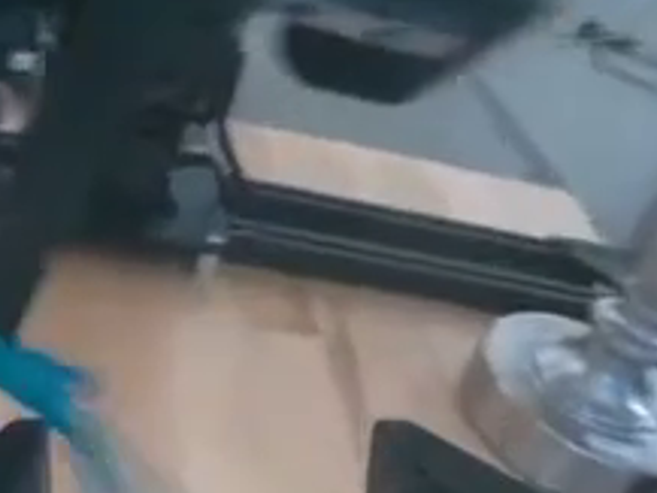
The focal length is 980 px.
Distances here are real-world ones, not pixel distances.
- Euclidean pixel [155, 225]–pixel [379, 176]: 9.8 in
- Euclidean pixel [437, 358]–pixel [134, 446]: 8.8 in
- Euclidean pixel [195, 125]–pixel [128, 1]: 16.5 in
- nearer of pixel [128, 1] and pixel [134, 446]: pixel [128, 1]
